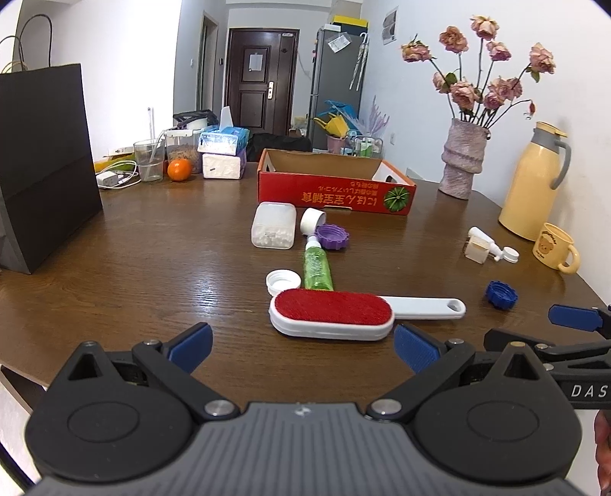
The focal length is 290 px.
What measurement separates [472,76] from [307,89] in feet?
12.67

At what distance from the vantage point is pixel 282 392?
228 millimetres

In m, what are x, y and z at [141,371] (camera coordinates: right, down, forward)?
(-0.054, 0.039, 0.078)

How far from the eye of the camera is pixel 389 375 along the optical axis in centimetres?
25.0

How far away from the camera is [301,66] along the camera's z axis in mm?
3987

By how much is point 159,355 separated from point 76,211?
20.40 inches

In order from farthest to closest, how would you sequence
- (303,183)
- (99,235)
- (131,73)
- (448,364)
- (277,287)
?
1. (131,73)
2. (303,183)
3. (99,235)
4. (277,287)
5. (448,364)

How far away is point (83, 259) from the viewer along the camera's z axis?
0.35 meters

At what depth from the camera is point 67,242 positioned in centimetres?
38.1

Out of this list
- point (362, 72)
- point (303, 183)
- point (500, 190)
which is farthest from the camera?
point (362, 72)

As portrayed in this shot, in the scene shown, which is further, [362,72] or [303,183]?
[362,72]

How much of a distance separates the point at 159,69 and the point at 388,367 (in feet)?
10.16

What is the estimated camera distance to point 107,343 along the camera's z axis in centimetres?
23.7

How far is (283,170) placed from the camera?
2.419 feet

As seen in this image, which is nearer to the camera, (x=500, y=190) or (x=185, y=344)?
(x=185, y=344)

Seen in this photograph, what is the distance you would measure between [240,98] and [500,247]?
4795mm

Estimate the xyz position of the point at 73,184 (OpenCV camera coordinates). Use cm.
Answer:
(-43.0, -13.1, 38.9)

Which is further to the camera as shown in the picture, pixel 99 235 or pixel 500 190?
pixel 500 190

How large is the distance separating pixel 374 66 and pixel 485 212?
242.7 centimetres

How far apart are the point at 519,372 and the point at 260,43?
512.9 cm

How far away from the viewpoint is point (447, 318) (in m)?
0.30

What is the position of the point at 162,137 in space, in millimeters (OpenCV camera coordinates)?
(-375, -309, 640)

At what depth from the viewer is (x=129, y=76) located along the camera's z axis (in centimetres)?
209.0
